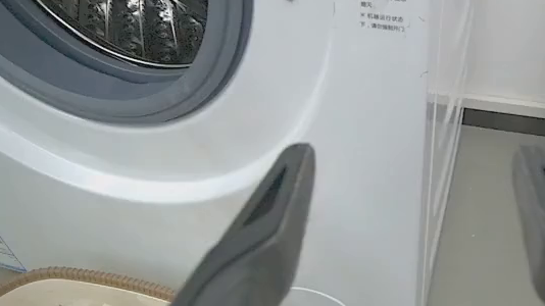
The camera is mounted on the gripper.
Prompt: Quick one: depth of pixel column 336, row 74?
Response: 354 millimetres

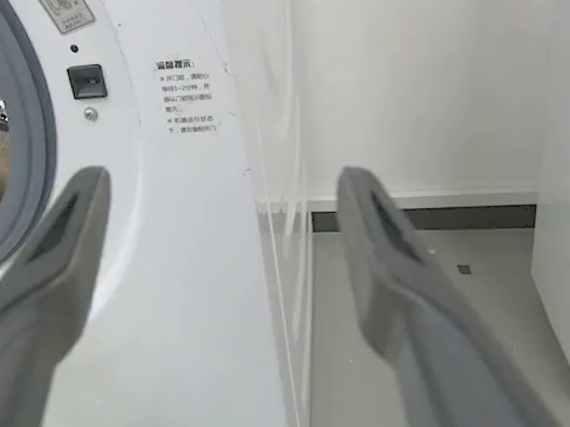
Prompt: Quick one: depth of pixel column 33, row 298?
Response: 76 millimetres

